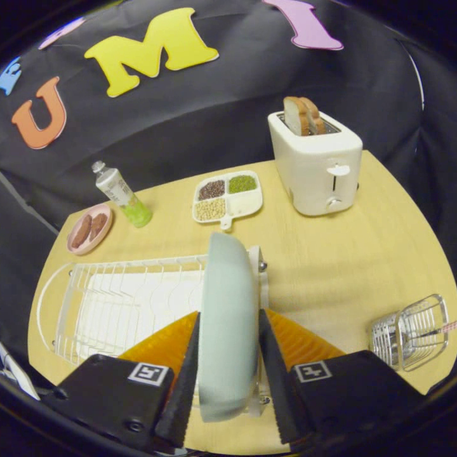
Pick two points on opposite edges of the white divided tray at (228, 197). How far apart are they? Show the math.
Physical size ≈ 17.7 cm
Opposite edges: (192, 210), (261, 192)
Size in pixels = √((261 − 192)² + (210 − 192)²) = 71 px
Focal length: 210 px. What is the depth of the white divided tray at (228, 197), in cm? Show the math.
Depth = focal length × physical size / size in pixels = 210 × 17.7 / 71 = 52.4 cm
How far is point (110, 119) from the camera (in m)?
0.460
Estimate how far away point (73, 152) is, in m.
0.522
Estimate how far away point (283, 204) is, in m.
0.453
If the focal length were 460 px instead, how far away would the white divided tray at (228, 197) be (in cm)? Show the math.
Depth = focal length × physical size / size in pixels = 460 × 17.7 / 71 = 114.7 cm
